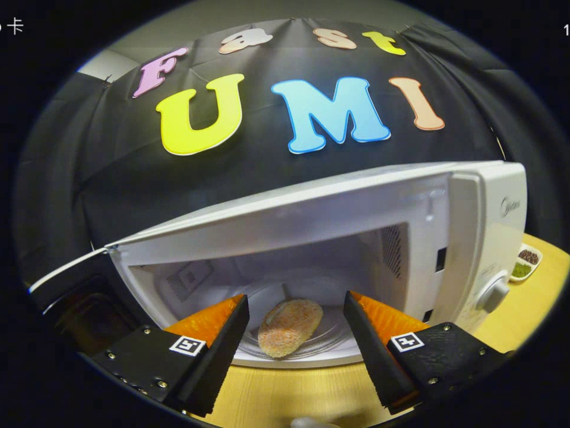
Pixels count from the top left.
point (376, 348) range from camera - 6 cm
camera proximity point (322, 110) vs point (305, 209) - point (305, 209)
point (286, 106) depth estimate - 49 cm
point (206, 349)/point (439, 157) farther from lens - point (439, 157)
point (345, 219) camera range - 11 cm
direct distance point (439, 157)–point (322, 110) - 46 cm
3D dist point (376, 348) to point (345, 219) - 8 cm
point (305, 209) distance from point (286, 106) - 53 cm
